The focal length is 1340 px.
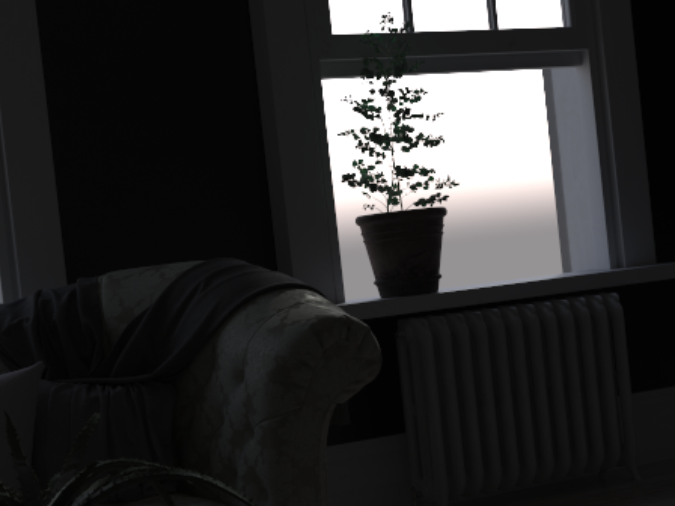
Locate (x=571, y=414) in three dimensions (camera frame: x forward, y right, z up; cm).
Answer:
(567, 97, -68)

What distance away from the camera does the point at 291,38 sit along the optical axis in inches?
211

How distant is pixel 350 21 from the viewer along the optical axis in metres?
5.57

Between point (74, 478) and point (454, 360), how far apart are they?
152 inches

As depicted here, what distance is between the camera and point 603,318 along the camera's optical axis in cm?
573

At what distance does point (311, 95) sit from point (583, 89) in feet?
4.71

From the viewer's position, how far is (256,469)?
362 cm

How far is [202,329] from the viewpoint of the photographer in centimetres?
395

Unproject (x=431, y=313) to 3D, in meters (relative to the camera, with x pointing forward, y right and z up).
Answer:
(5.78, 0.40, -0.26)

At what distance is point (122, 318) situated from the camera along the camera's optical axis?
4186mm

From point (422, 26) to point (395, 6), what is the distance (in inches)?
5.9

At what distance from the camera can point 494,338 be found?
5491mm

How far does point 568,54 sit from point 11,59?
2.58 m

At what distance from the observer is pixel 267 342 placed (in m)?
3.68

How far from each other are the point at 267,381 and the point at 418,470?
2.01m

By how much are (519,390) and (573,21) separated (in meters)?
1.71

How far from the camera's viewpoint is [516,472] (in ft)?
18.0

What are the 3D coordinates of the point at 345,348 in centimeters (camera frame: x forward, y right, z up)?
(365, 2, -26)
